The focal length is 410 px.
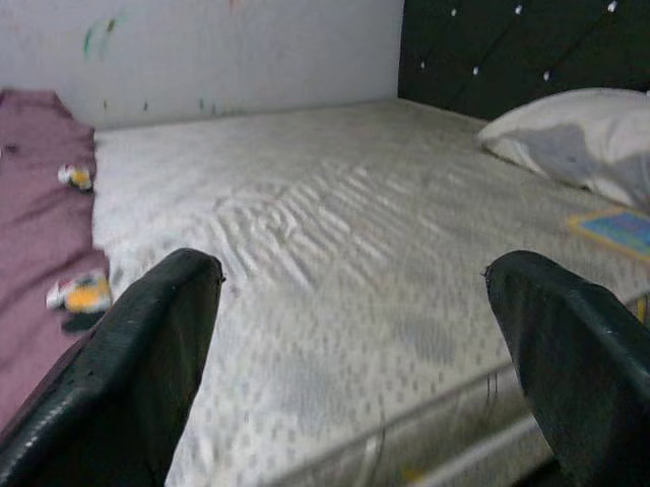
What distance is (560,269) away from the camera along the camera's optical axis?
85 mm

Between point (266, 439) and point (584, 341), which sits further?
point (266, 439)

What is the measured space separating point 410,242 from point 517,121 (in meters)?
0.601

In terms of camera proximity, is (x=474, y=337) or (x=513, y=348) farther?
(x=474, y=337)

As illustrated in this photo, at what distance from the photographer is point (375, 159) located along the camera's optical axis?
1.099m

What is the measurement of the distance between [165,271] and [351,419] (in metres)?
0.370

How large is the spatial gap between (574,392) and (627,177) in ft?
3.191

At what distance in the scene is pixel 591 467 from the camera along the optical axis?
69 millimetres

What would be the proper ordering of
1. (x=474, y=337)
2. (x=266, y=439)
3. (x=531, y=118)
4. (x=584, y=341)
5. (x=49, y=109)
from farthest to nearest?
(x=49, y=109) > (x=531, y=118) > (x=474, y=337) > (x=266, y=439) > (x=584, y=341)

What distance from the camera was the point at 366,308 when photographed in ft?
1.805

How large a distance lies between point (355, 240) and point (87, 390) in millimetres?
663

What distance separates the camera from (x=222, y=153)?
45.05 inches

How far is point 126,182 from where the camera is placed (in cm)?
96.1

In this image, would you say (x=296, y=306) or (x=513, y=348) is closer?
(x=513, y=348)

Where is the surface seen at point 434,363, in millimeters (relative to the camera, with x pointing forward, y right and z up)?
(465, 124, -142)

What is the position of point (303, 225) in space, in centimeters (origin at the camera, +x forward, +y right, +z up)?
(76.1, -3.9, 2.3)

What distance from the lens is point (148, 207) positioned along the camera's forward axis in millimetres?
838

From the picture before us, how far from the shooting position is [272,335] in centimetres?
50.7

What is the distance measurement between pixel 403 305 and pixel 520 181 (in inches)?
23.05

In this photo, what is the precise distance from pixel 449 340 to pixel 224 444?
10.92 inches

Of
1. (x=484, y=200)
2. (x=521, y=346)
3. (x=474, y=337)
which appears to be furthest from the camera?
(x=484, y=200)

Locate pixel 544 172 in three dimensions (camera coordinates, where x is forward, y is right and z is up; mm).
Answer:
(1002, 537, 159)

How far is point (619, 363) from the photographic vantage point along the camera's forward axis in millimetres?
62
